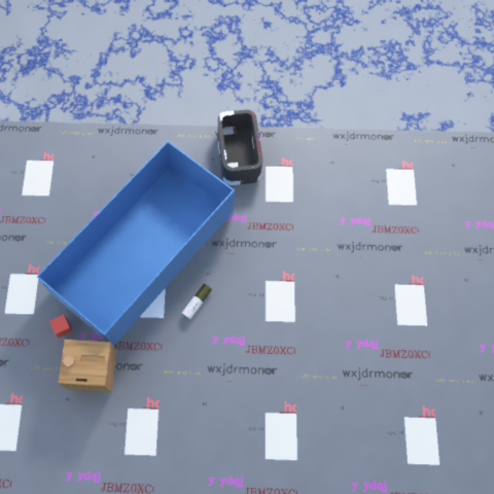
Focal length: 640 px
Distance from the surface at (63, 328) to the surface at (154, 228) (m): 0.24
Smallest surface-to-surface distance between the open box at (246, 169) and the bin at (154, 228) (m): 0.04
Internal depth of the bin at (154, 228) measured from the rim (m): 0.09
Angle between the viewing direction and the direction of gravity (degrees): 21
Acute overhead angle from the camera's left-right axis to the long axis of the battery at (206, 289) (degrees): 56
